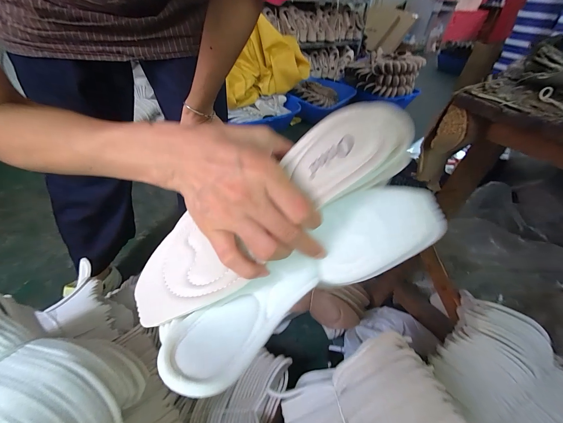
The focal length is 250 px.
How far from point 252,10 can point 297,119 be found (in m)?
1.577

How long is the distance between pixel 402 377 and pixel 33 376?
0.444 meters

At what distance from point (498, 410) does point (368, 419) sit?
0.739ft

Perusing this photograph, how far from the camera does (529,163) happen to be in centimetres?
80.5

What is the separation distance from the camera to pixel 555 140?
0.231m

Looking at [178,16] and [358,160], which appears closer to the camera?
[358,160]

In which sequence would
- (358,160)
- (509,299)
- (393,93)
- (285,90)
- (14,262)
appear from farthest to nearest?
(393,93) → (285,90) → (14,262) → (509,299) → (358,160)

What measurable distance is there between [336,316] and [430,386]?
0.312 metres

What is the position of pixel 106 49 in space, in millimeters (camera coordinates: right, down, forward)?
(-297, -274, 424)

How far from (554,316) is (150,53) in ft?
3.149

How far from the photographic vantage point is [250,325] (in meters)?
0.182

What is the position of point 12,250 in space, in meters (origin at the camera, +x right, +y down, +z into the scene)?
(-0.939, 0.137, 0.872)

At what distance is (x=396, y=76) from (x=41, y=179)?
88.30 inches

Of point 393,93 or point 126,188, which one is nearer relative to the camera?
point 126,188

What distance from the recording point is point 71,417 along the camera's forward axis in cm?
27.0

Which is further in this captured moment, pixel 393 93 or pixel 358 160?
pixel 393 93

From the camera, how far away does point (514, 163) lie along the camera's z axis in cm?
84.8

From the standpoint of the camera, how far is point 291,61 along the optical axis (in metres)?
1.555

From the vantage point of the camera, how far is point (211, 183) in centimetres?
18.3

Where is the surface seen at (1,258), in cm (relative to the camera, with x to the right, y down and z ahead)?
(-95.1, 16.1, 85.0)

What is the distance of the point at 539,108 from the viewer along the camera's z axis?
0.772ft

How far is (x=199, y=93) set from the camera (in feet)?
1.404

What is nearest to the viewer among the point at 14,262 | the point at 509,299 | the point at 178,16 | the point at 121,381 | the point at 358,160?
the point at 358,160
